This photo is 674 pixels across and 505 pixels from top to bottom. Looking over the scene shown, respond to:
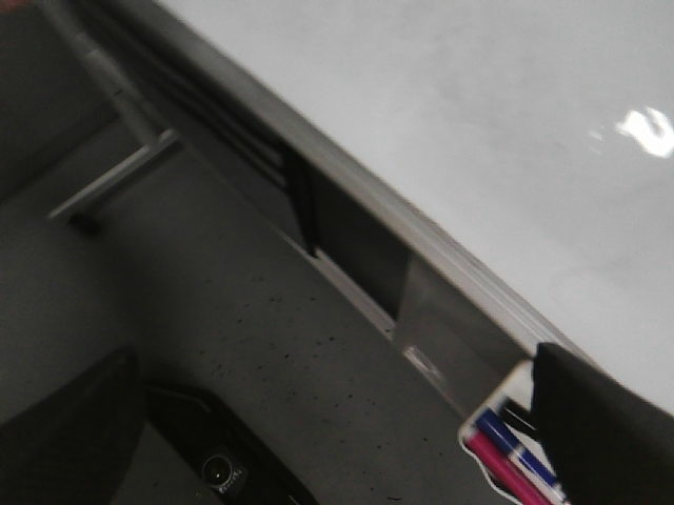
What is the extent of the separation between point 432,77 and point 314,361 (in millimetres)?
886

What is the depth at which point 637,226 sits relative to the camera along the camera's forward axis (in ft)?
0.70

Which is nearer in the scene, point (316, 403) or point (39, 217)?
point (316, 403)

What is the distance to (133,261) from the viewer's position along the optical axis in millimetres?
1178

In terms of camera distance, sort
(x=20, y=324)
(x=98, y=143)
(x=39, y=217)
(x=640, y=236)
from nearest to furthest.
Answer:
(x=640, y=236) < (x=20, y=324) < (x=39, y=217) < (x=98, y=143)

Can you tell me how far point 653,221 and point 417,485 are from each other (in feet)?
2.92

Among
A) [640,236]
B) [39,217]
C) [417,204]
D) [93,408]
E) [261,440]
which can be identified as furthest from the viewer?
[39,217]

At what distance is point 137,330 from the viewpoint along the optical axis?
3.643ft

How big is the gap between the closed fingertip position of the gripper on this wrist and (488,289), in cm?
15.6

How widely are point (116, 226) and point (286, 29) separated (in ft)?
3.45

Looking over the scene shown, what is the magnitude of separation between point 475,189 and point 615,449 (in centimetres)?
17.6

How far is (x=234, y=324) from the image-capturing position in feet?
3.63

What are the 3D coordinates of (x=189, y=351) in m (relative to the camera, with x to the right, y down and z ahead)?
(-0.320, 0.232, 1.086)

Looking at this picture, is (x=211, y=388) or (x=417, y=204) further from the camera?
(x=211, y=388)

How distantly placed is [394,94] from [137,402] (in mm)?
201

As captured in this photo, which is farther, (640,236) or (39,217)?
(39,217)

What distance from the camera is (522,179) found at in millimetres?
235

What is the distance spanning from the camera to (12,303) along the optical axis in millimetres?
1144

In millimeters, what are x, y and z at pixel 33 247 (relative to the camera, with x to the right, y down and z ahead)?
(-710, 14, 1198)

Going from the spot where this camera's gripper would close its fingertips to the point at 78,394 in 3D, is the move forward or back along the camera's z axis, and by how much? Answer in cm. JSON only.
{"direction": "back", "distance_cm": 2.6}

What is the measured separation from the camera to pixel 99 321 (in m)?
1.12

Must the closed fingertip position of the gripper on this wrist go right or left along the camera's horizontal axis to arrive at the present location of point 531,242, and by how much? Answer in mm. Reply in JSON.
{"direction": "right", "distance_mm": 87}

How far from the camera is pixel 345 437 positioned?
1.00 metres

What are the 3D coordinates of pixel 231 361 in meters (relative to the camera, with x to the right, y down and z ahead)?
(-0.229, 0.249, 1.073)

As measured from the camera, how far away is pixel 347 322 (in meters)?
1.10

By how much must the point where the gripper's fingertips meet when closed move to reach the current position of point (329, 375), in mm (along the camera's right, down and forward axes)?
(-26, 241, 937)

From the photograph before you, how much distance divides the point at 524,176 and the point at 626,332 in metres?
0.08
